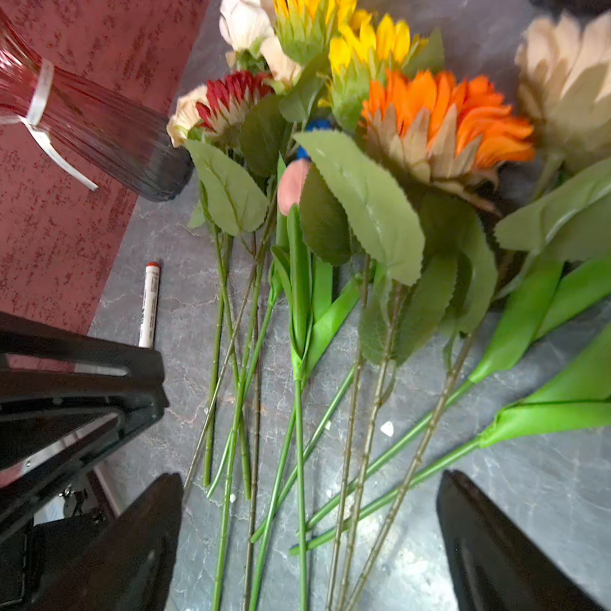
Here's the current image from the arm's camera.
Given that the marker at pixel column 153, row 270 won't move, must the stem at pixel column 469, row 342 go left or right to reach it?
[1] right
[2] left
2
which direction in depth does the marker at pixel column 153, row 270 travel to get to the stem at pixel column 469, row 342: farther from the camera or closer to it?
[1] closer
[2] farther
1
